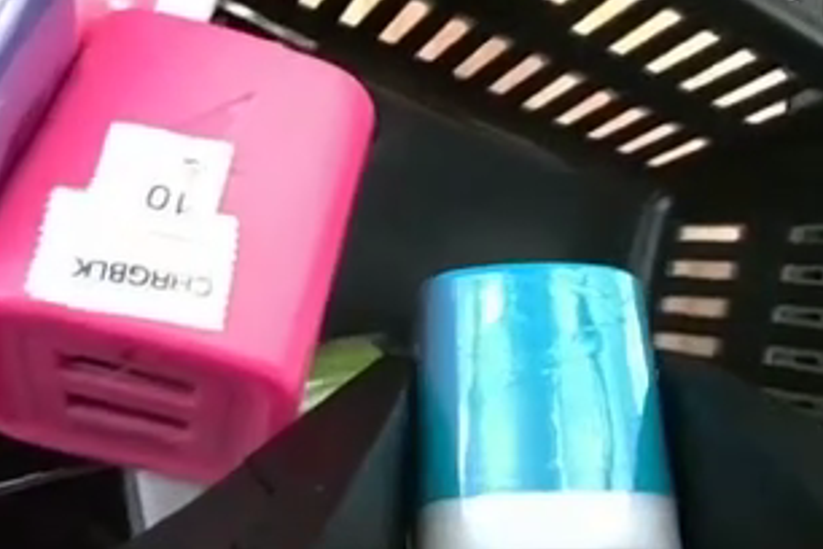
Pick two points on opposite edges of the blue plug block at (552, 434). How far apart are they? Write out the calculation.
Real size: about 2.6 cm
Endpoints: (420, 434), (660, 434)
Size in the image = 660 - 420 = 240 px
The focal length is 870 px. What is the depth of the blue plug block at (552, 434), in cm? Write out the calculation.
Depth = focal length * real size / size in the image = 870 * 2.6 / 240 = 9.4 cm
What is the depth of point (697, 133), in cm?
15.0
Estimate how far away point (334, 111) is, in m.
0.093
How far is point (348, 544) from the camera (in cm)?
7.0
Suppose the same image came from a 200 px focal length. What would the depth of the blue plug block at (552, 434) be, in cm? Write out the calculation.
Depth = focal length * real size / size in the image = 200 * 2.6 / 240 = 2.2 cm
